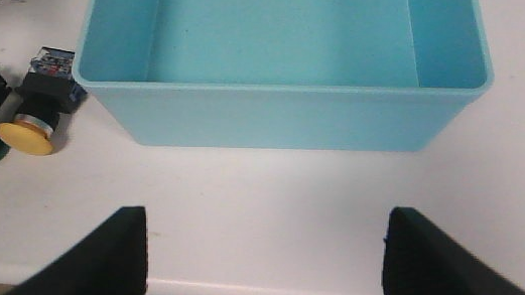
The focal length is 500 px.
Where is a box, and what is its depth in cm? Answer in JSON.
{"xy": [283, 110], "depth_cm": 30.0}
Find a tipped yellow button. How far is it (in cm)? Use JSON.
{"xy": [27, 137], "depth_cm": 34.3}
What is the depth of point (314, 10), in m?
0.417
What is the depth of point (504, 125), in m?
0.375
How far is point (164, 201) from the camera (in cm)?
34.9
